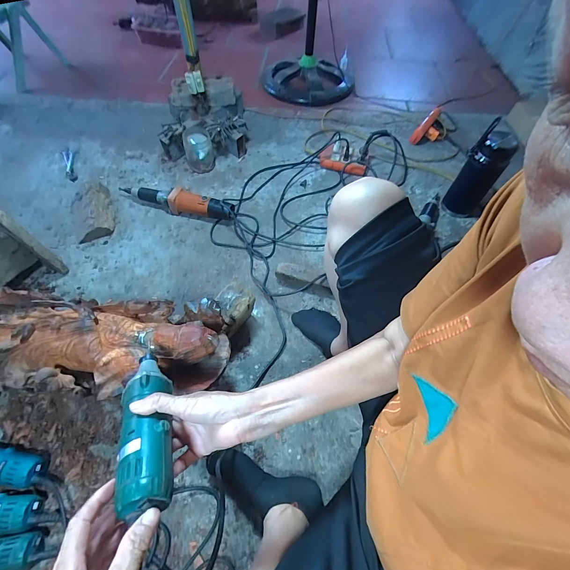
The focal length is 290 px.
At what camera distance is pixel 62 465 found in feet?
1.864

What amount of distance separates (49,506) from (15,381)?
0.253 m

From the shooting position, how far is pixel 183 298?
0.780 metres

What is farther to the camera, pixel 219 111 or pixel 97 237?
pixel 219 111

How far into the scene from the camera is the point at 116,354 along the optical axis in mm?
480

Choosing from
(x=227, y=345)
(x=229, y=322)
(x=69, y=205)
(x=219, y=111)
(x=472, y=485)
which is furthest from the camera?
(x=219, y=111)

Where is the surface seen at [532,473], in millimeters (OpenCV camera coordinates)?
(156, 118, 182)

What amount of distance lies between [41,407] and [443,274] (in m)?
0.806

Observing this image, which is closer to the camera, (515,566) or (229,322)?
(515,566)

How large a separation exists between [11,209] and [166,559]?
112.4 centimetres

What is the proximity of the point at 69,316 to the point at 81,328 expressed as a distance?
0.100 metres

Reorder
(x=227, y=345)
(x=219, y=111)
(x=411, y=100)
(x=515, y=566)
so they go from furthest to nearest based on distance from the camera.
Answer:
(x=411, y=100) > (x=219, y=111) > (x=227, y=345) > (x=515, y=566)

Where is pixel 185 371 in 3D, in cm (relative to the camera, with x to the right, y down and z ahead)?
(-17.3, 15.0, 50.3)

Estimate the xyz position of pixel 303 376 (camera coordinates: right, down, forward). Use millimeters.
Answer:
(23, 116, 367)

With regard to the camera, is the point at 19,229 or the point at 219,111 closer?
the point at 19,229

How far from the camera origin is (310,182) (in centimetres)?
102.6

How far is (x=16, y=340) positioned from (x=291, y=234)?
68.2cm

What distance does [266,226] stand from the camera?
93.6 centimetres

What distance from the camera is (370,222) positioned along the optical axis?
0.366 m

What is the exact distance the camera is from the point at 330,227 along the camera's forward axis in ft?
1.384

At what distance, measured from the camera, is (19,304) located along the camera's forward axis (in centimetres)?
53.2

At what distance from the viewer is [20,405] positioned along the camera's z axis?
62.3 cm

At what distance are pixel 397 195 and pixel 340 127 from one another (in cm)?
95.9
